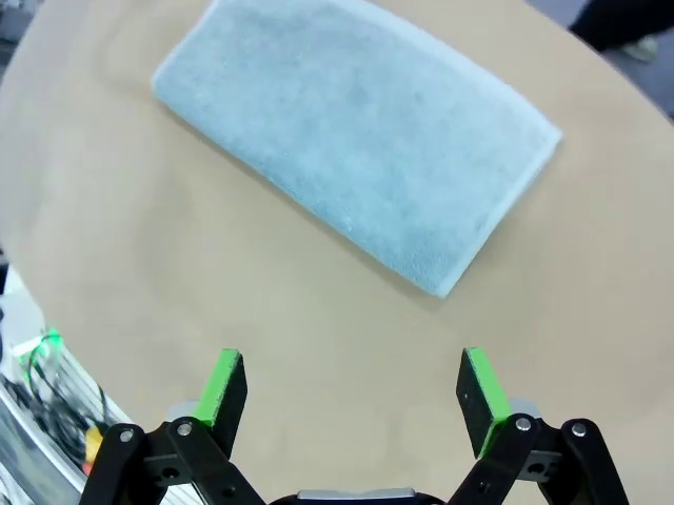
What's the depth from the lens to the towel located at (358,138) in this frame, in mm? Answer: 296 mm
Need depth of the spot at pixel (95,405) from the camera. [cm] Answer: 58 cm
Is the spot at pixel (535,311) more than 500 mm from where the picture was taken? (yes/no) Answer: No
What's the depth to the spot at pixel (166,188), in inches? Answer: 13 in
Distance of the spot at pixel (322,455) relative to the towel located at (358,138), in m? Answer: 0.29 m
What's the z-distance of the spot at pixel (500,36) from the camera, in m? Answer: 0.26 m
